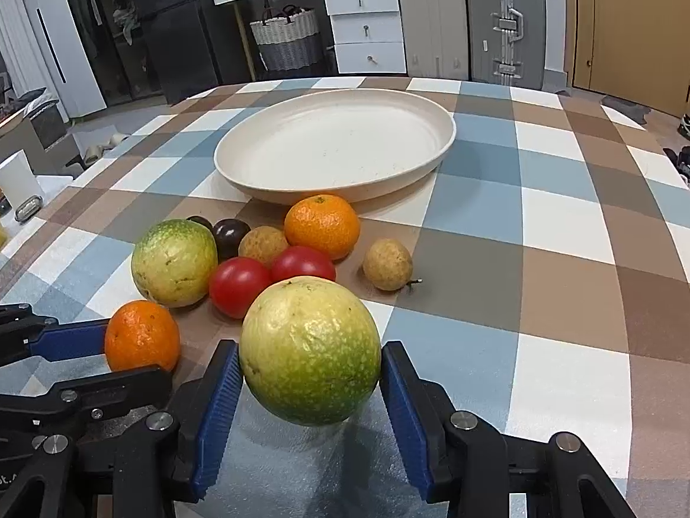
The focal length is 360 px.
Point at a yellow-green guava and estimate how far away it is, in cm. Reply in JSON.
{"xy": [311, 348], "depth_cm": 10.0}
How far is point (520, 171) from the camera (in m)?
0.235
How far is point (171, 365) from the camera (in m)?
0.164
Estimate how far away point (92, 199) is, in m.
0.338
